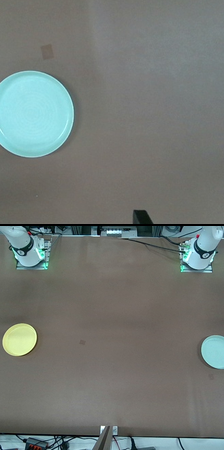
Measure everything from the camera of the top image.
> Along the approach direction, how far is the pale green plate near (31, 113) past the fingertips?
0.413 m
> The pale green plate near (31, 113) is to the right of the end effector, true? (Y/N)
N
